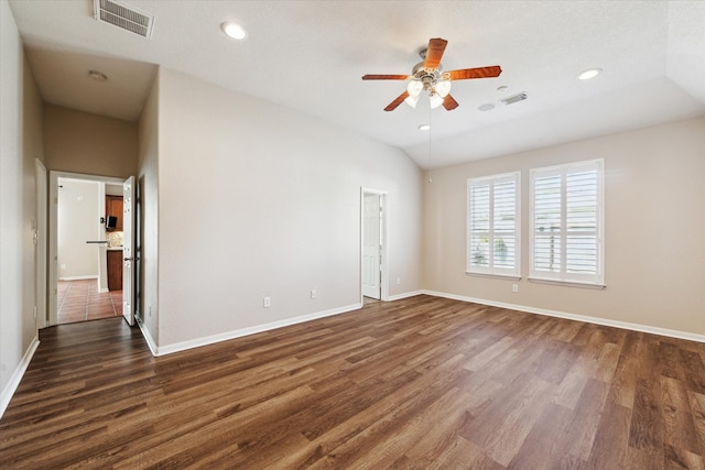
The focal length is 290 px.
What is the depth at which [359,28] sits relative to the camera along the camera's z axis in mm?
2496

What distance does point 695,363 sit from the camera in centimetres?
298

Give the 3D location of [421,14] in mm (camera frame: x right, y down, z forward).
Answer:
(556, -1779, 2324)

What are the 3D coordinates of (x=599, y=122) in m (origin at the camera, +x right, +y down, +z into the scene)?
(3.52, -1.60, 4.10)

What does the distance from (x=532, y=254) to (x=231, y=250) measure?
192 inches

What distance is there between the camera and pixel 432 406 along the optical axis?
2217 mm

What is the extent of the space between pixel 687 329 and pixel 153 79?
7322 mm

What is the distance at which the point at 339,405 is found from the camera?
2.22 meters

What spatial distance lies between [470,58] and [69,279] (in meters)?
11.0

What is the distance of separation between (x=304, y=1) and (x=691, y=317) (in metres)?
5.74

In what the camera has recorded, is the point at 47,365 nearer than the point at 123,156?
Yes

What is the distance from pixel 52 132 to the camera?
13.0 feet

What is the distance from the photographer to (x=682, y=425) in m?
2.01

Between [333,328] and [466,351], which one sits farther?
[333,328]

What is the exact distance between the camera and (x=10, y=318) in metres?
2.33

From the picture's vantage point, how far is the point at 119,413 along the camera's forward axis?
209 cm

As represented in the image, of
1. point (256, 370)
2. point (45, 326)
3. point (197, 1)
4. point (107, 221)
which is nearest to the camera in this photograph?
point (197, 1)

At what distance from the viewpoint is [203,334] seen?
3379 millimetres

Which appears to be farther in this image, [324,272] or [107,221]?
[107,221]

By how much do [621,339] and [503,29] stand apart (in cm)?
399

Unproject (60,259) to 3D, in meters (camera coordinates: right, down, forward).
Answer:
(-8.22, 0.68, 8.09)

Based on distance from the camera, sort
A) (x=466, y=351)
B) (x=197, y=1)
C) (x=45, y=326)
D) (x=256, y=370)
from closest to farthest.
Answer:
1. (x=197, y=1)
2. (x=256, y=370)
3. (x=466, y=351)
4. (x=45, y=326)

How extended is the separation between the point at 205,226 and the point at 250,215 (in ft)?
1.88
